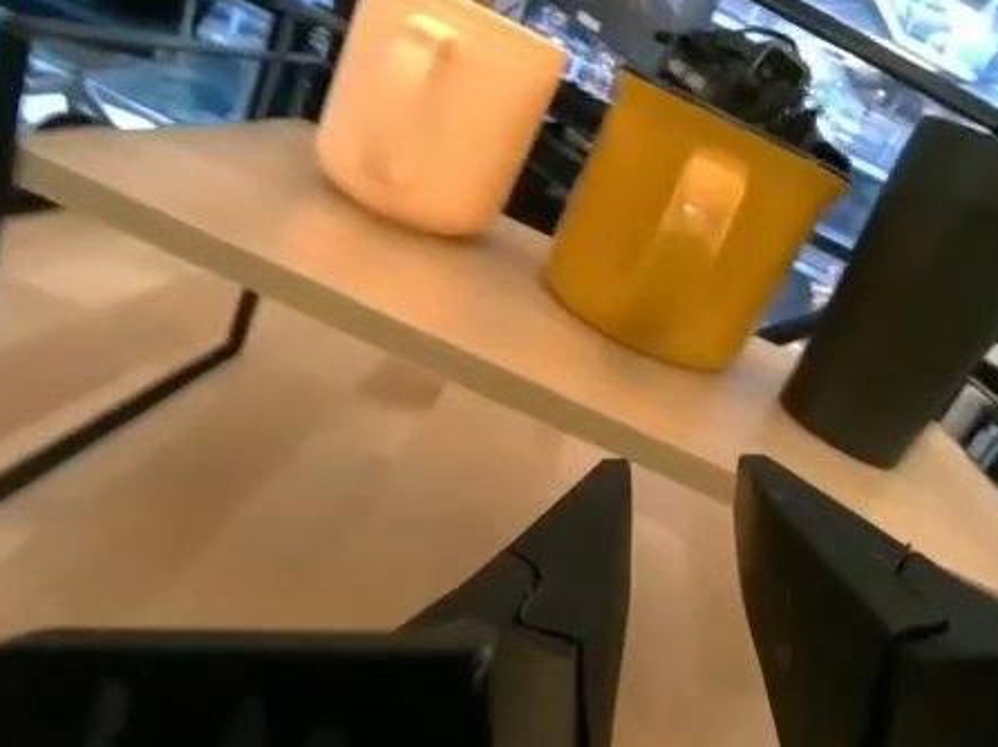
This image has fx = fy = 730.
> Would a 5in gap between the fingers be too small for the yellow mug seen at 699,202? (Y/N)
N
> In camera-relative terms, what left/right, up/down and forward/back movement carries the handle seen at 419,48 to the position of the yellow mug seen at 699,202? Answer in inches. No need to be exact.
Right 4in, down 2in, forward 0in
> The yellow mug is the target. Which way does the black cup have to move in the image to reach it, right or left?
Left
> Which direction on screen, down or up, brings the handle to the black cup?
Down
